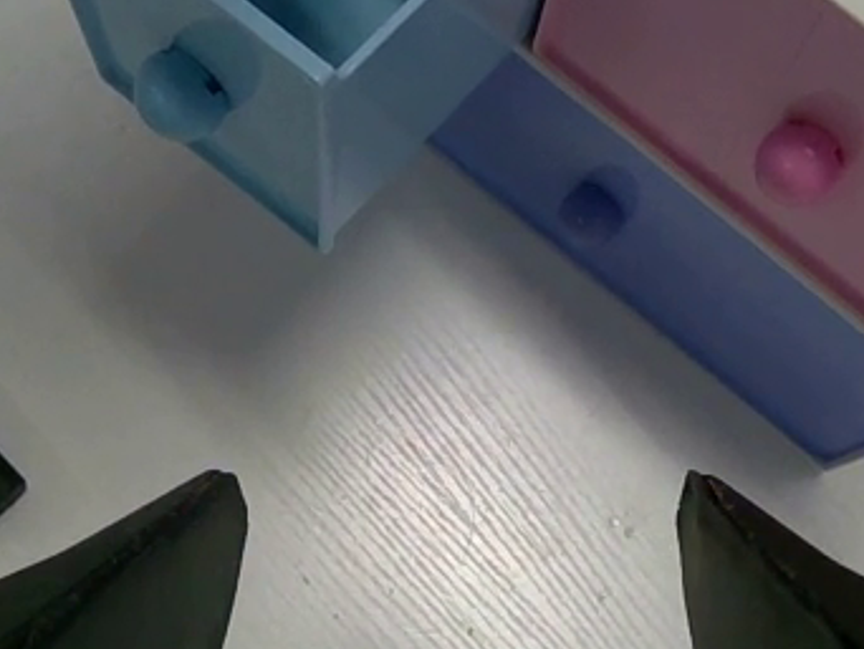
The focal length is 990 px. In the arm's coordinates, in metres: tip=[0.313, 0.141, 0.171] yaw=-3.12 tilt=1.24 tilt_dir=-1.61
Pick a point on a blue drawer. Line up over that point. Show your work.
Blue drawer: pixel (526, 140)
Where the gripper would land: (391, 619)
Gap right in the image ≈ 0.032 m
Gap up in the image ≈ 0.139 m
Image right, in the arm's axes = (cos(yaw), sin(yaw)) = (cos(-3.12), sin(-3.12)) = (-1.000, -0.022)
Image up, in the arm's axes = (-sin(yaw), cos(yaw)) = (0.022, -1.000)
Move = gap right · image right + gap up · image up = 0.032 · (-1.000, -0.022) + 0.139 · (0.022, -1.000) = (-0.029, -0.140) m
Goal = tip + move = (0.313, 0.141) + (-0.029, -0.140) = (0.284, 0.001) m
Length of the move = √((-0.029)² + (-0.140)²) = 0.143 m
Lined up already (within 0.02 m)? 0.143 ≥ 0.02, so no
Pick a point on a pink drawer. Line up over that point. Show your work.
Pink drawer: pixel (789, 114)
Where the gripper would land: (391, 619)
Gap right in the image ≈ 0.076 m
Gap up in the image ≈ 0.098 m
Image right, in the arm's axes = (cos(yaw), sin(yaw)) = (cos(-3.12), sin(-3.12)) = (-1.000, -0.022)
Image up, in the arm's axes = (-sin(yaw), cos(yaw)) = (0.022, -1.000)
Move = gap right · image right + gap up · image up = 0.076 · (-1.000, -0.022) + 0.098 · (0.022, -1.000) = (-0.074, -0.100) m
Goal = tip + move = (0.313, 0.141) + (-0.074, -0.100) = (0.239, 0.041) m
Length of the move = √((-0.074)² + (-0.100)²) = 0.124 m
Lined up already (within 0.02 m)? 0.124 ≥ 0.02, so no
